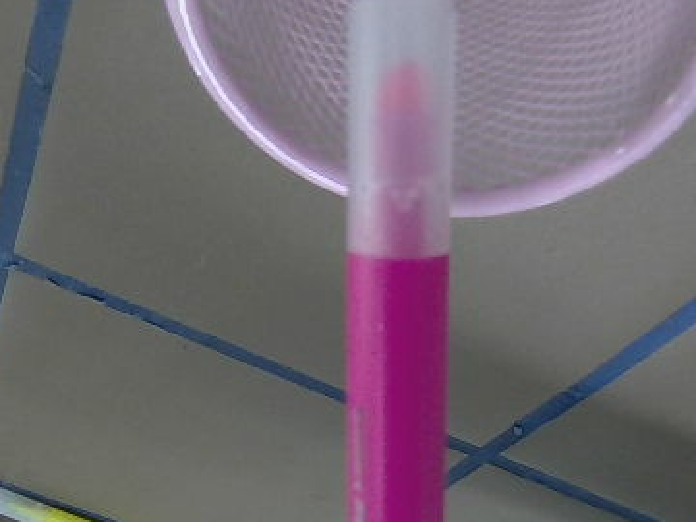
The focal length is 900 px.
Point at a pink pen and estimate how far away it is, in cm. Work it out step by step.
Position in the image: (399, 149)
Edges: (348, 418), (443, 418)
Apparent size = 443 - 348 = 95 px
True size ~ 1.4 cm
Distance from the camera = focal length * true size / apparent size = 900 * 1.4 / 95 = 13.3 cm
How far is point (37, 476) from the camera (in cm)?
55.7
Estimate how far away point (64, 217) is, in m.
0.348
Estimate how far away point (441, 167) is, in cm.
12.5
